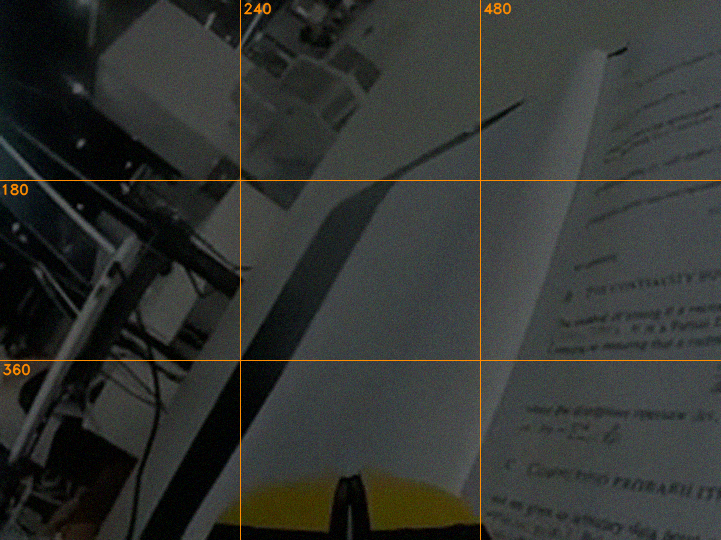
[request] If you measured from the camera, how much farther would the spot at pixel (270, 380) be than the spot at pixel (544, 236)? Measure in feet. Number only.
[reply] 0.5
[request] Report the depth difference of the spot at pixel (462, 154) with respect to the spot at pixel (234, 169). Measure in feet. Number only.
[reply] -12.8
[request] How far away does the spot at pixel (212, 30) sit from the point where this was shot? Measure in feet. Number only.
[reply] 14.6
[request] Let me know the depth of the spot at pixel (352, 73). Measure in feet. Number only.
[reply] 9.9
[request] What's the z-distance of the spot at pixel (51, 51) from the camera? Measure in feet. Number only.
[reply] 11.3
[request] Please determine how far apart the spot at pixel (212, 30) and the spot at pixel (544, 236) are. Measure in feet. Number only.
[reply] 16.8
